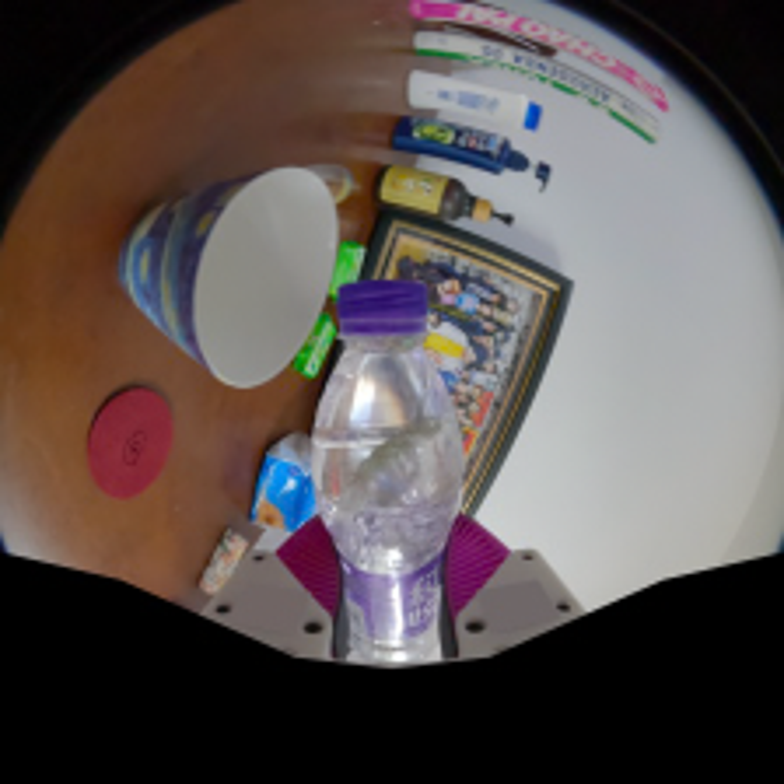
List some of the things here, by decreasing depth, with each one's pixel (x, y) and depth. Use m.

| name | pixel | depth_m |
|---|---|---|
| framed group photo | [495, 313] | 0.476 |
| blue snack packet | [285, 491] | 0.391 |
| green small box | [320, 341] | 0.385 |
| green small box | [351, 253] | 0.371 |
| small patterned packet | [229, 551] | 0.320 |
| dark blue pump bottle | [481, 148] | 0.308 |

